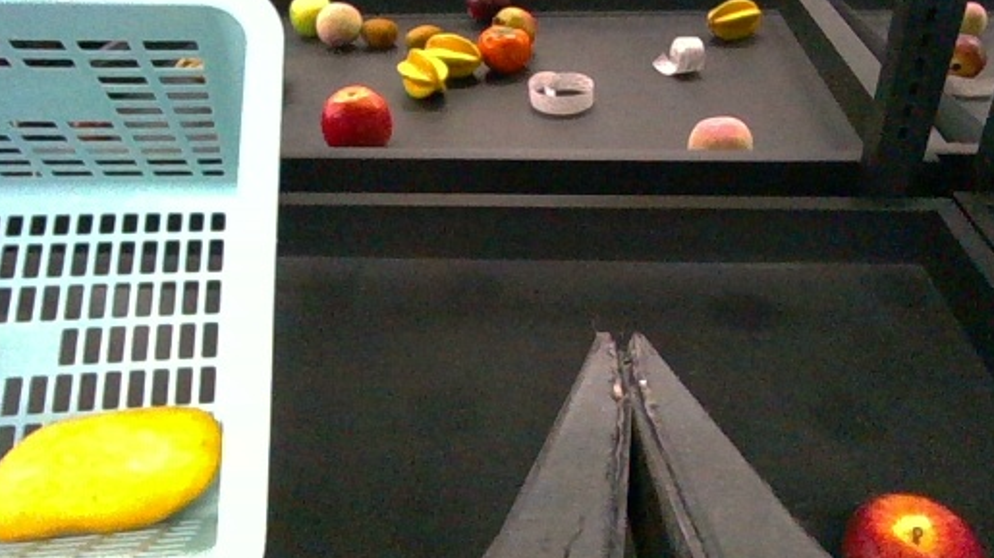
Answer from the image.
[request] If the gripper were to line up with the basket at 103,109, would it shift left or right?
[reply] left
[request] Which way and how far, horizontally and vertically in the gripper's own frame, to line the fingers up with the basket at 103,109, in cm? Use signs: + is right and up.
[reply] [-24.9, -10.6]
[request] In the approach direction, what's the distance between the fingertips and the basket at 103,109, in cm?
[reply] 30.6
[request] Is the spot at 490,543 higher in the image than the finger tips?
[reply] no
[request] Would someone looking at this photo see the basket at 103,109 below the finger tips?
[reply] no
